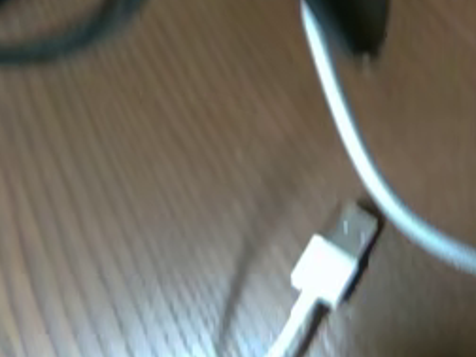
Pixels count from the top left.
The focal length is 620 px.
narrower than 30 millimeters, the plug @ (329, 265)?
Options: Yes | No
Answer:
Yes
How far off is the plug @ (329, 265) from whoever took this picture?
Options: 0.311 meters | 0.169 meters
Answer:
0.169 meters
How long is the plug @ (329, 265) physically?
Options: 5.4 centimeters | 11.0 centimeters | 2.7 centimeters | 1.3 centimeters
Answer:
2.7 centimeters
